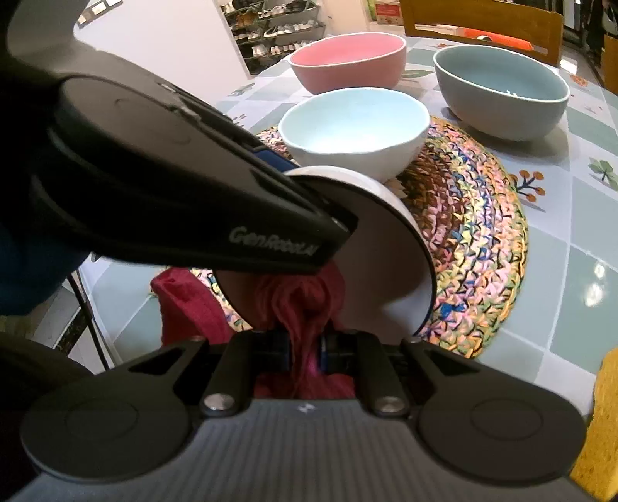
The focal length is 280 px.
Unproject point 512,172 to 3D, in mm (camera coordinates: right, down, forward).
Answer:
(189, -72, 203)

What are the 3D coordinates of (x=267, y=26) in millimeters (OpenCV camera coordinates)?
(-348, -2257, 2229)

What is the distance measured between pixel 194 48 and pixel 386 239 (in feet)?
5.41

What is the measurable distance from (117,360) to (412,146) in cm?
29.2

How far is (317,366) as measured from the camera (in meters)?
0.10

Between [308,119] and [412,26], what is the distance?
566 mm

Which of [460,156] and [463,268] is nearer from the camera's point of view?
[463,268]

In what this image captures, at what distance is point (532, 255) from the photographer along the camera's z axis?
158mm

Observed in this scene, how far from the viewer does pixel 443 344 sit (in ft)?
0.47

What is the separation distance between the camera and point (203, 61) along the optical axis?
1.28m

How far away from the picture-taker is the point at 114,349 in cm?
21.3

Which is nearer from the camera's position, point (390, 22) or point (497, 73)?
point (497, 73)

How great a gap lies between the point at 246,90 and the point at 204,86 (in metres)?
1.17

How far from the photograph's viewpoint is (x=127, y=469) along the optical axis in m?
0.03

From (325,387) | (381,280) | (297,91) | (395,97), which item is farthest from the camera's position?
(297,91)

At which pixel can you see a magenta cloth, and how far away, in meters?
(305, 305), 0.111 meters

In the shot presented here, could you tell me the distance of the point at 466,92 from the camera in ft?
0.61

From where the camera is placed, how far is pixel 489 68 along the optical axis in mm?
236
